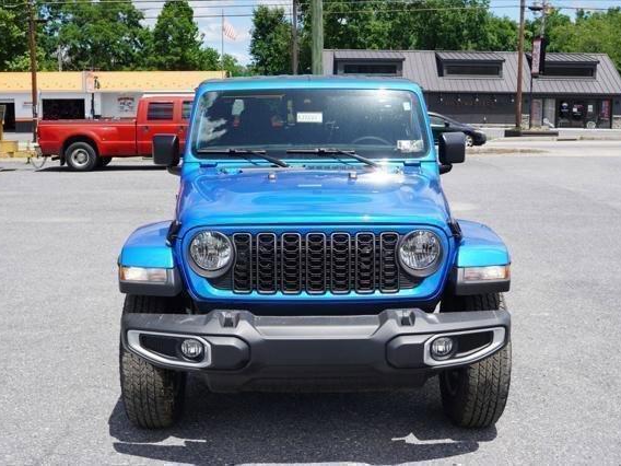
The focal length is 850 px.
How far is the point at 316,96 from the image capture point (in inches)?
211

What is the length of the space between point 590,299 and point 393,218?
4.24 meters

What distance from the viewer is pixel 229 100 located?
212 inches

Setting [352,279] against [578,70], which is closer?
[352,279]

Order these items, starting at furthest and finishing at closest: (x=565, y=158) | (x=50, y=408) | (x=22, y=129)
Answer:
(x=22, y=129) → (x=565, y=158) → (x=50, y=408)

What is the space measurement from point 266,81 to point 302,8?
7589 centimetres

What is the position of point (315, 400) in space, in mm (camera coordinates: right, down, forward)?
(29, 981, 4961)

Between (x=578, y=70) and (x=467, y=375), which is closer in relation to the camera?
(x=467, y=375)

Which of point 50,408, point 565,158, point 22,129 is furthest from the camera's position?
point 22,129

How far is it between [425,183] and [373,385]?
132 cm

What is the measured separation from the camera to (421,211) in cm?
404

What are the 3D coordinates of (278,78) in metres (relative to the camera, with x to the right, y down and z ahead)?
(-0.22, -1.04, 5.69)

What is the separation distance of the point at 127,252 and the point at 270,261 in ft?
2.38

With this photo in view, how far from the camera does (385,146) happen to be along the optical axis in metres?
5.21

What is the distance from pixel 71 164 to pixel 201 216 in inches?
736

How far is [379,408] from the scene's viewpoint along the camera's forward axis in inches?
190

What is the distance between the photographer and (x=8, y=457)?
13.5 ft

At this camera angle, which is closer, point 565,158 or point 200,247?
point 200,247

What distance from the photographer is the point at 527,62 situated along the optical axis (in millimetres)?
63221

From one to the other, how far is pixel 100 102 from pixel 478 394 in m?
58.1

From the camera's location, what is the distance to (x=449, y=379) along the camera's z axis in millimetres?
4553

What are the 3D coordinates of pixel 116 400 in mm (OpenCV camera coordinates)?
(-1134, 980, 4948)

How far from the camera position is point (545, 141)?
3652cm
